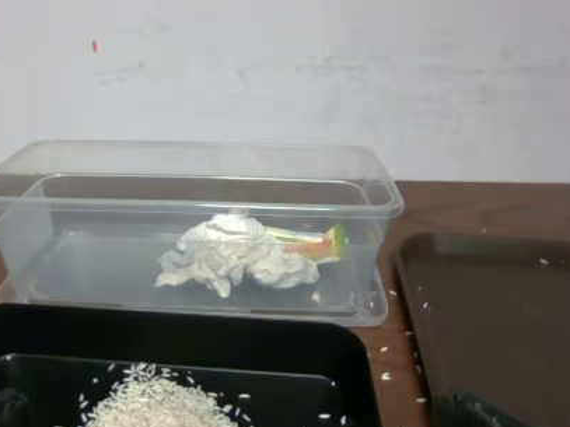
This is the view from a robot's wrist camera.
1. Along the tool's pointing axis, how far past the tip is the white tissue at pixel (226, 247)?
9.1 inches
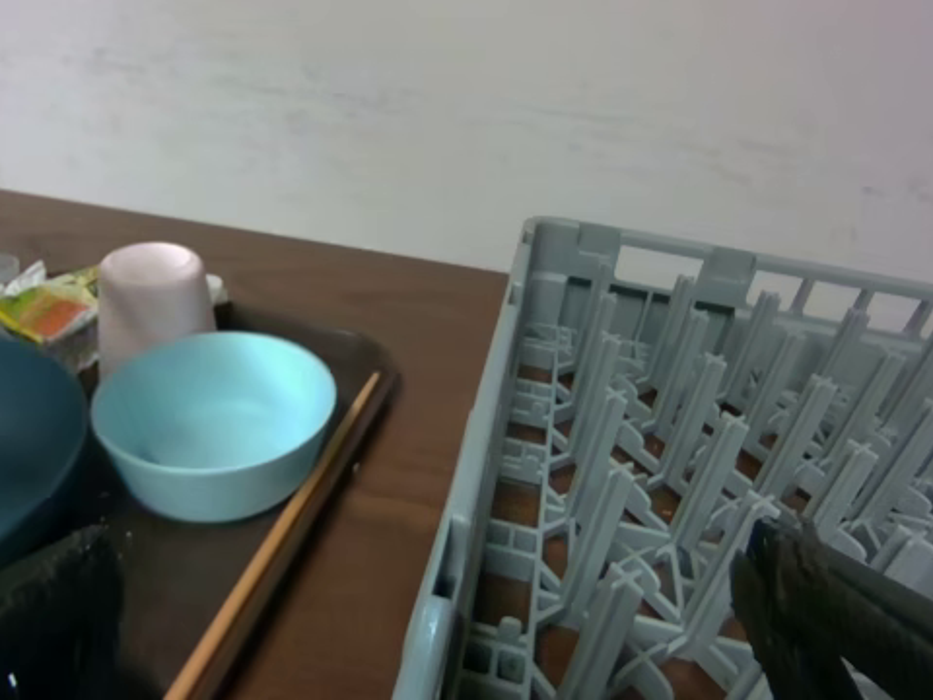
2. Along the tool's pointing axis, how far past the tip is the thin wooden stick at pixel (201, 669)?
3.7 inches
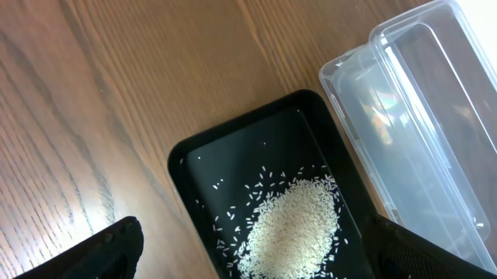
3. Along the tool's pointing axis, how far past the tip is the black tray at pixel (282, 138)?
8.2 inches
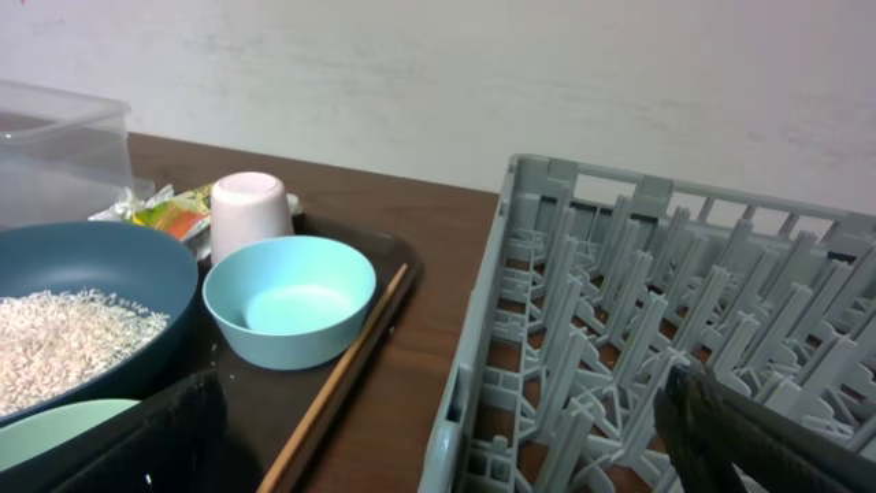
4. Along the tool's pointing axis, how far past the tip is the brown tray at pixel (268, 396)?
5.7 inches
